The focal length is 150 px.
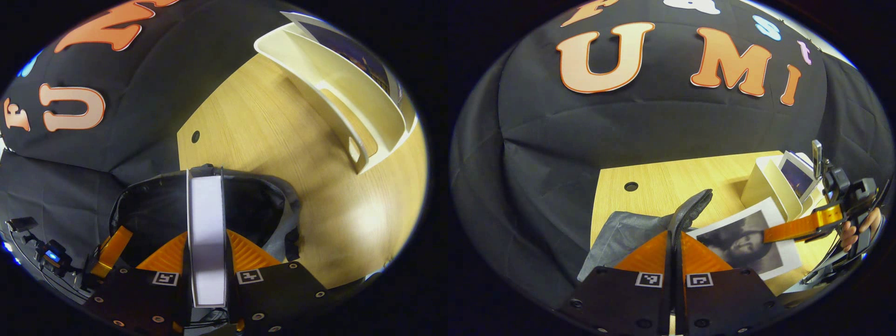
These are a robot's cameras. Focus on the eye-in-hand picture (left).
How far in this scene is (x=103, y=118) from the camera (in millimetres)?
420

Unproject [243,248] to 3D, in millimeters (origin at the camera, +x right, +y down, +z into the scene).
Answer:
(18, 73, 105)

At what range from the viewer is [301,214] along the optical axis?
0.825 ft

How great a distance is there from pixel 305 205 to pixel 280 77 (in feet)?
1.195

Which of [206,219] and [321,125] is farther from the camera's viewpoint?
[321,125]

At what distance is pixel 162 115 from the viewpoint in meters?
0.565

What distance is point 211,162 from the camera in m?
0.490

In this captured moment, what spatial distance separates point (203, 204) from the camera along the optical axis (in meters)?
0.132

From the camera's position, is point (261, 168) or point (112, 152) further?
point (112, 152)

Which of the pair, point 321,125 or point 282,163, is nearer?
point 321,125

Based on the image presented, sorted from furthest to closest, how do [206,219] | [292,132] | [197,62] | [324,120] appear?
[197,62], [292,132], [324,120], [206,219]

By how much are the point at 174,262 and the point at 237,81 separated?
56.8cm

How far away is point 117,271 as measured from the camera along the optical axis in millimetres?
50

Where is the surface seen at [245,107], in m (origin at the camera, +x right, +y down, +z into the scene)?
(0.069, -0.201, 0.411)

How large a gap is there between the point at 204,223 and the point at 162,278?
7.2 centimetres

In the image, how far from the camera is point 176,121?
0.640 meters

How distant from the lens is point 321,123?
24.2 cm

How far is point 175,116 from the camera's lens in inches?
23.94

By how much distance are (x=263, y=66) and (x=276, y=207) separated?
463 mm

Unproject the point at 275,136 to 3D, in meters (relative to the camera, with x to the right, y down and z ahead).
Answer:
(0.120, -0.081, 0.330)

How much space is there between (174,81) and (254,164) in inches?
16.23

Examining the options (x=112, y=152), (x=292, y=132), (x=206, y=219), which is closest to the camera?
(x=206, y=219)

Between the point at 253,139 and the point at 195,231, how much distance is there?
31.0 centimetres
